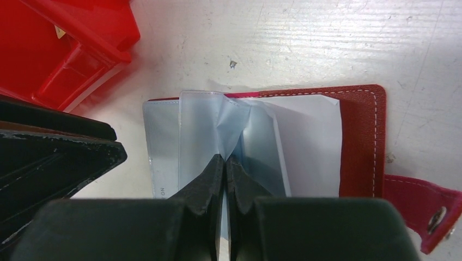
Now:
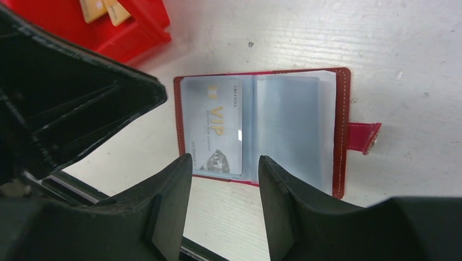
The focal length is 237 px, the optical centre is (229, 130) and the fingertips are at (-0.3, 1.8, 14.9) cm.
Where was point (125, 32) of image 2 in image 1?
[75, 54]
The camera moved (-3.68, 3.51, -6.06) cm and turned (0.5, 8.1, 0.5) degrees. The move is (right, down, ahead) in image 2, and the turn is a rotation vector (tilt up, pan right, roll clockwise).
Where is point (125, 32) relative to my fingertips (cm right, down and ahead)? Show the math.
In image 1: (75, 54)
Lens distortion: small
With the camera's turn undone = (75, 54) rotated by (-0.5, -8.1, -0.5) degrees = (22, 49)
Shift in x = 22 - 125 = -103 px
Pixels from centre = 22 - 229 = -207 px
Depth = (focal length × move right - pixels from centre × move ahead) / shift = (237 × (-3.68) - (-207) × (-6.06)) / (-103) = (-872.16 - 1254.42) / (-103) = -2126.58 / (-103) = 20.6 cm
Right of the camera = (x - centre x) × depth / focal length = (125 - 229) × 20.6 / 237 = -9.0 cm
Down from the camera = (y - centre y) × depth / focal length = (32 - 130) × 20.6 / 237 = -8.5 cm
Offset = (right, down, depth) - fingertips = (-9.0, -8.5, 20.6) - (-0.3, 1.8, 14.9) = (-8.7, -10.3, 5.7) cm
Between the fingers? no
